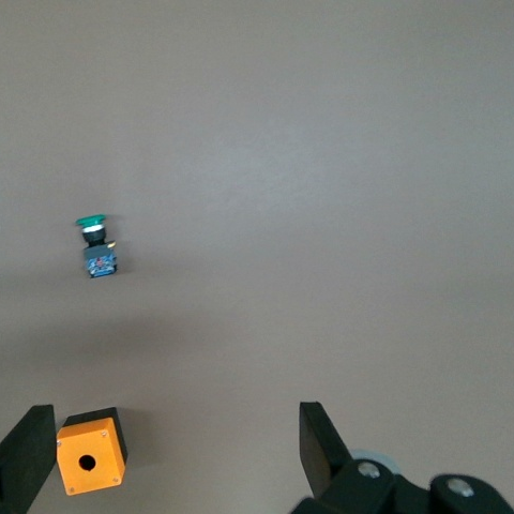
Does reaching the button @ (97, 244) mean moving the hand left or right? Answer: left
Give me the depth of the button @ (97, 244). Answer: 534 mm
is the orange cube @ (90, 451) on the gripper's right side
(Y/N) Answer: N
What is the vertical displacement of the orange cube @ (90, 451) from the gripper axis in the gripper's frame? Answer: down: 224 mm
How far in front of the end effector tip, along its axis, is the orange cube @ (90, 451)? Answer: 335 mm
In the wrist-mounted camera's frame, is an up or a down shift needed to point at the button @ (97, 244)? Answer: up
